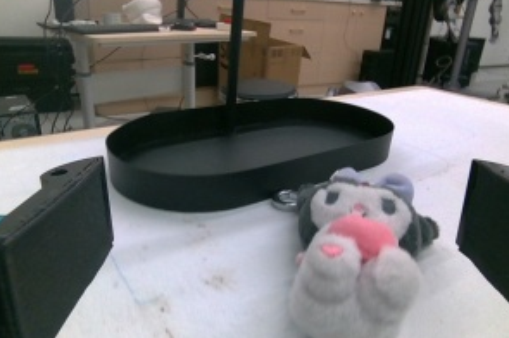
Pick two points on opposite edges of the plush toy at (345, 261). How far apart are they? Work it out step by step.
True size ≈ 4.5 cm
Opposite edges: (300, 257), (418, 269)
Apparent size = √((418 − 300)² + (269 − 257)²) = 119 px
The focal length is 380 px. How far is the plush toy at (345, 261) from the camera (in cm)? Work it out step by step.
Distance = focal length × true size ÷ apparent size = 380 × 4.5 ÷ 119 = 14.4 cm
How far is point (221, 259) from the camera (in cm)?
21.8
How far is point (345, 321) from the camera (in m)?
0.143
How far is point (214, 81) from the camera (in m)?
2.846
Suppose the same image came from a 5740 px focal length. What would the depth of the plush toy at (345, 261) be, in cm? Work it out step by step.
Distance = focal length × true size ÷ apparent size = 5740 × 4.5 ÷ 119 = 217.1 cm
